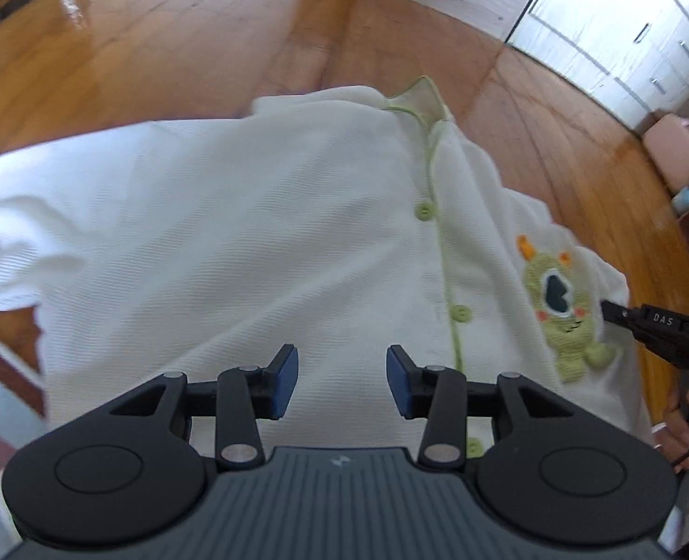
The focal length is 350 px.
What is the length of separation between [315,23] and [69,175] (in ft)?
1.37

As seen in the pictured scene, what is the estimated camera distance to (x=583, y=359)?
0.826 feet

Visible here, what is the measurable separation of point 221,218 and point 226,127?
101mm

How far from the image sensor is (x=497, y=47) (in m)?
0.65

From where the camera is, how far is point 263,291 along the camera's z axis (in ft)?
0.67

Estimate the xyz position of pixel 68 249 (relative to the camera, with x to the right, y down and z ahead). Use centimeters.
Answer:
(-18.9, -2.2, 18.0)

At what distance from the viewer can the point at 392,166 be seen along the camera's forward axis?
0.29 metres

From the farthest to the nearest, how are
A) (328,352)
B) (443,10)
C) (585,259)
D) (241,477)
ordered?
(443,10) → (585,259) → (328,352) → (241,477)

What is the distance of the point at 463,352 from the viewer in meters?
0.22

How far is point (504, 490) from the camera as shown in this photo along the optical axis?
48 mm

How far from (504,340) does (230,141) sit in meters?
0.27

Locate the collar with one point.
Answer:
(421,95)

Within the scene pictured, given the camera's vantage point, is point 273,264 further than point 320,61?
No

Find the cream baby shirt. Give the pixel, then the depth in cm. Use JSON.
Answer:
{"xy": [252, 245], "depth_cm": 21.5}

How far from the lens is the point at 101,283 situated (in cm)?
17.5

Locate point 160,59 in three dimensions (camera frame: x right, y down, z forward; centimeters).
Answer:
(-21.3, -26.0, 29.9)

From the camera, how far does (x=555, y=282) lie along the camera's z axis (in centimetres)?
28.0

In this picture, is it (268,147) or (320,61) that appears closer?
(268,147)

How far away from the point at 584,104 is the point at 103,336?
3.658ft
